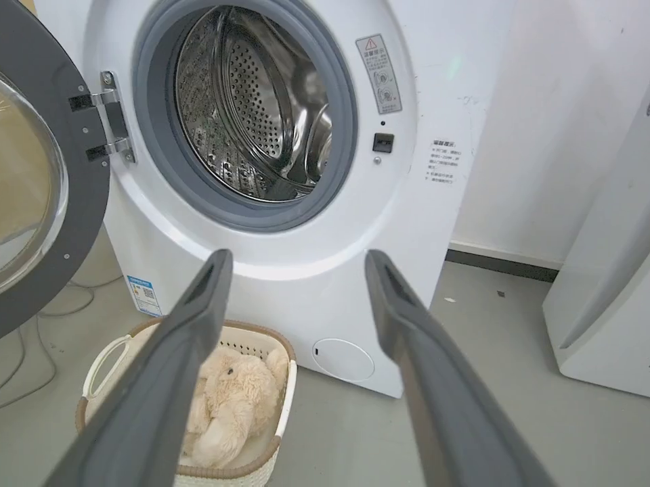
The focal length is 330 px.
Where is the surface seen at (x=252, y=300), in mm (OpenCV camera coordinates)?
(-131, 103, 594)

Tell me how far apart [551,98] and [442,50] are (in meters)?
0.577

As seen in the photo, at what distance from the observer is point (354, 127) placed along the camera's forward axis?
15.84 inches

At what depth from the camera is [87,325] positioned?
0.754 metres

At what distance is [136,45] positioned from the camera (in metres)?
0.426

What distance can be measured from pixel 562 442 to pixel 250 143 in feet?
2.829

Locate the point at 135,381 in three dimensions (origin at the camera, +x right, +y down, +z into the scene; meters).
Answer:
(-0.039, 0.028, 0.065)

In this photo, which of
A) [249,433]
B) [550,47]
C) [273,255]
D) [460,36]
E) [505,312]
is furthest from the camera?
[505,312]

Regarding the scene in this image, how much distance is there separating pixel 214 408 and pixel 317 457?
211 millimetres

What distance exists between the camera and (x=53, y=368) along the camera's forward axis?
2.134 feet

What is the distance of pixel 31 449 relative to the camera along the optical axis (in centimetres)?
51.7

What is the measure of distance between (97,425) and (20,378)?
0.858 m

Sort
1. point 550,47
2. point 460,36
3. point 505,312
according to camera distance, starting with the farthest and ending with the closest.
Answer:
point 505,312 → point 550,47 → point 460,36

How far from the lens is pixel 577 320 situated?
0.670m

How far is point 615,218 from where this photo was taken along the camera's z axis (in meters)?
0.604

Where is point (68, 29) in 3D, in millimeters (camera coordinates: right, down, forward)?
(-363, -305, 424)

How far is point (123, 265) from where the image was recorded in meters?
0.671

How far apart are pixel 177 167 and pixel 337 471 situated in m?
0.562

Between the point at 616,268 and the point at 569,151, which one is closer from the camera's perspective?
the point at 616,268

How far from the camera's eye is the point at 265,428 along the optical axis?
450 millimetres

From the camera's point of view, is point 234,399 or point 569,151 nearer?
point 234,399

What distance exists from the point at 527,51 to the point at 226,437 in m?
0.893
